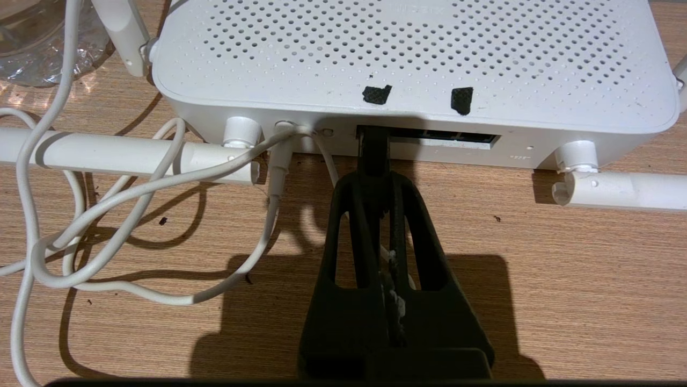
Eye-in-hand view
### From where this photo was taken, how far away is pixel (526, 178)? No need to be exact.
Looks like 16cm.

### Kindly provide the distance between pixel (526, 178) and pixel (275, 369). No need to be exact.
I get 14cm.

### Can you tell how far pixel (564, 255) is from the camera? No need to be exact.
Depth: 15cm.

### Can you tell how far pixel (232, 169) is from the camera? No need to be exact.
Maybe 12cm.

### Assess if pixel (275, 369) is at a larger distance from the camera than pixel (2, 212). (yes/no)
No

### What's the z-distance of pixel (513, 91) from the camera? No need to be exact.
Estimated at 13cm.

